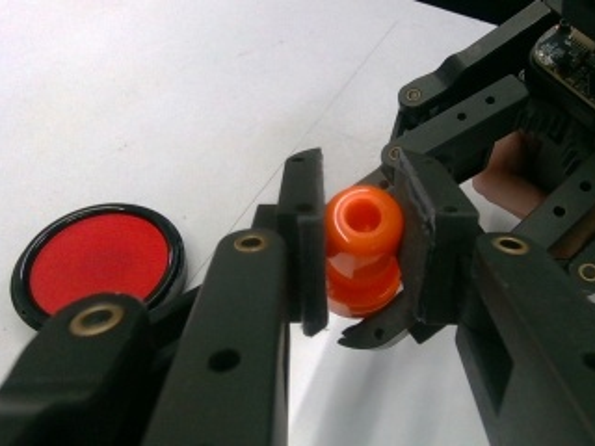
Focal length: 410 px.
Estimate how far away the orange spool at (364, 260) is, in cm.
10.9
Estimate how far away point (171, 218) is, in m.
0.210
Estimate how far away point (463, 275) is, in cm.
8.1
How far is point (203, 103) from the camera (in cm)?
27.1
